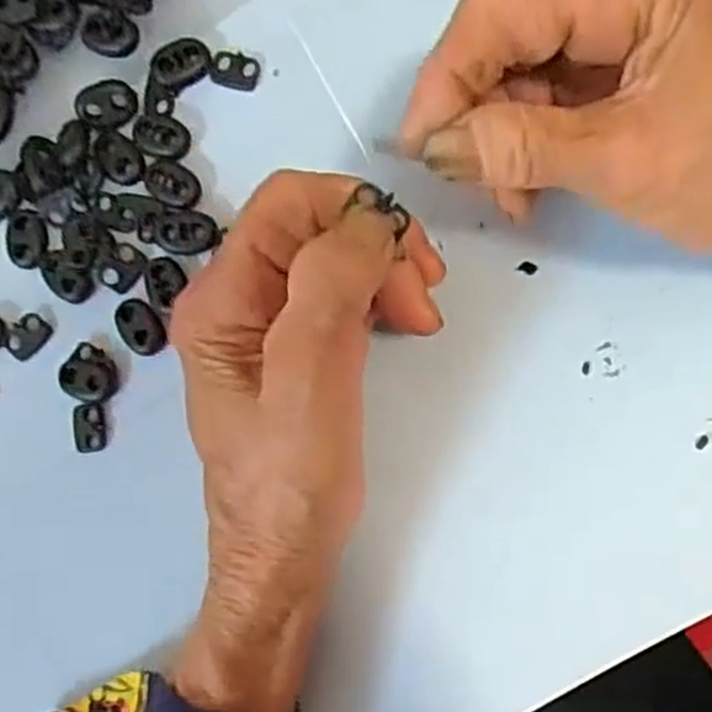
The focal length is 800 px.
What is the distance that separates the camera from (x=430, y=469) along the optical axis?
0.278 m

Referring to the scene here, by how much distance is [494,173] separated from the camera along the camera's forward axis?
0.743ft

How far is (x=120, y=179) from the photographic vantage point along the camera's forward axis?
336 mm

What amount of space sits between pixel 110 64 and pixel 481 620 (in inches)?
9.59

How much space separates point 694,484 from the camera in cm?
25.7

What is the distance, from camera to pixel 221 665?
23.9cm

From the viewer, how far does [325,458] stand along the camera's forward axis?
22.9 cm

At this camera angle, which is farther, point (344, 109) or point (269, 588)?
point (344, 109)

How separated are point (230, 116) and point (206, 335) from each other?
12.0 cm

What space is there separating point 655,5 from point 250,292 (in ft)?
0.419

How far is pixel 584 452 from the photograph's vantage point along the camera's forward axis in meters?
0.272

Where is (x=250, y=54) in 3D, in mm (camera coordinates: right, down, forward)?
(-34, -106, 331)

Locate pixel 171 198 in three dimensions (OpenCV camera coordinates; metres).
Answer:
(-0.065, -0.054, 0.330)

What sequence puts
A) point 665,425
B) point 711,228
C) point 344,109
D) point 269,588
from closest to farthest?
1. point 711,228
2. point 269,588
3. point 665,425
4. point 344,109

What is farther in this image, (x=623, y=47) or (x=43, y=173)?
(x=43, y=173)

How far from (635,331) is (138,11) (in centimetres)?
21.2

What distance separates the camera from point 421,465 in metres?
0.279

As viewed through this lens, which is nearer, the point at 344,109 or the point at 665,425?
the point at 665,425

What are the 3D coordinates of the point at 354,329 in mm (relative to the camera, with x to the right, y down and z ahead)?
(1, -6, 228)

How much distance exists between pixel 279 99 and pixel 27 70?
0.093 m

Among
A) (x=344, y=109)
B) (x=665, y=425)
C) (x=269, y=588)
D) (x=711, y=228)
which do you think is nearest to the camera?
(x=711, y=228)

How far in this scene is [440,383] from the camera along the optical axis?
28.3 centimetres

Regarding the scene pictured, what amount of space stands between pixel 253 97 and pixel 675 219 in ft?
0.578
